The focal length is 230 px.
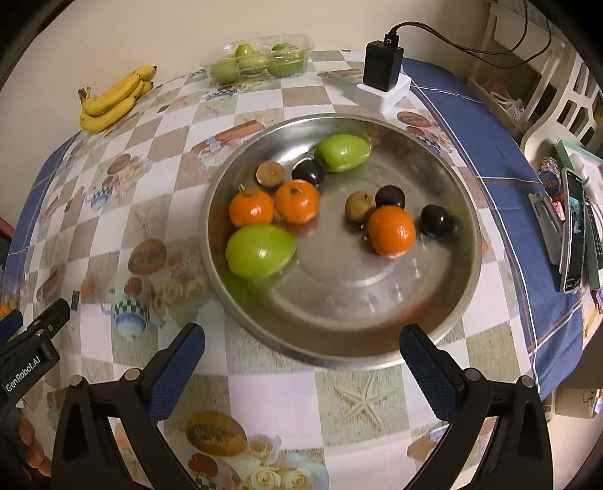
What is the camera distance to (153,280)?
0.601 feet

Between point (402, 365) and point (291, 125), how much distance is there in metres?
0.24

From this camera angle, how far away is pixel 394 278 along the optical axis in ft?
0.58

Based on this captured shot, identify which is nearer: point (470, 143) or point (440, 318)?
point (440, 318)

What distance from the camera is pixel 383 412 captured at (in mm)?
136

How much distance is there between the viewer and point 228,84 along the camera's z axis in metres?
0.30

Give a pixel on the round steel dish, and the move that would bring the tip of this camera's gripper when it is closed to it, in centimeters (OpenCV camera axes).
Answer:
(338, 301), offset (2.8, -0.5, 4.3)

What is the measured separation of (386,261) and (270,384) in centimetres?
13.3

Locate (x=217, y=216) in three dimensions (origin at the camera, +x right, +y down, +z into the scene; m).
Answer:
(-0.066, -0.034, 0.174)

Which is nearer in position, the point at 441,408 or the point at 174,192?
the point at 441,408

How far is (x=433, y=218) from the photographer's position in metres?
0.17

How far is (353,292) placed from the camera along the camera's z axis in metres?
0.17

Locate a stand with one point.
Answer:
[548,227]

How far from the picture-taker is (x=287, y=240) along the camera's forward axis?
0.16 m

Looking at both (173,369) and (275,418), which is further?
(275,418)

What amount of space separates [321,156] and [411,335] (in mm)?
166

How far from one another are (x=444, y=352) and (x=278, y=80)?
1.311 ft

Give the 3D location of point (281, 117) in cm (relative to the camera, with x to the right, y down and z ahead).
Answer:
(-2.4, -17.8, 25.1)

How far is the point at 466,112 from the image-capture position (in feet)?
0.87
